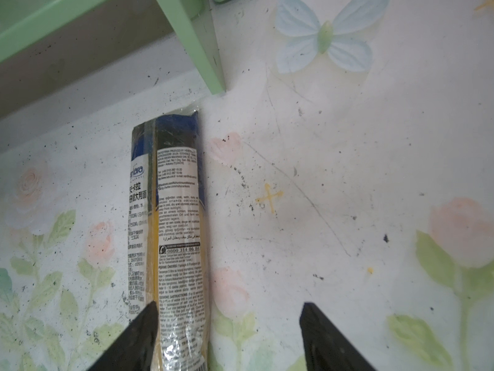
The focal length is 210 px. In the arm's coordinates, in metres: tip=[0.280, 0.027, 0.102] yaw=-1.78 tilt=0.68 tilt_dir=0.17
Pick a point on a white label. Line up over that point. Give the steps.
White label: at (181, 303)
Going straight down, the gripper lands at: (262, 273)
Error right in the picture ≈ -0.060 m
Error up in the picture ≈ -0.019 m
Picture right, in the arm's axes = (cos(yaw), sin(yaw)) = (cos(-1.78), sin(-1.78)) = (-0.208, -0.978)
Picture up, in the arm's axes = (-sin(yaw), cos(yaw)) = (0.978, -0.208)
Move = error right * picture right + error up * picture up = -0.060 * (-0.208, -0.978) + (-0.019) * (0.978, -0.208) = (-0.006, 0.063) m
New position = tip + move = (0.280, 0.027) + (-0.006, 0.063) = (0.274, 0.090) m
Length of the move = sqrt((-0.006)^2 + 0.063^2) = 0.063 m
Lined up before the move (within 0.02 m)? 0.063 >= 0.02, so no
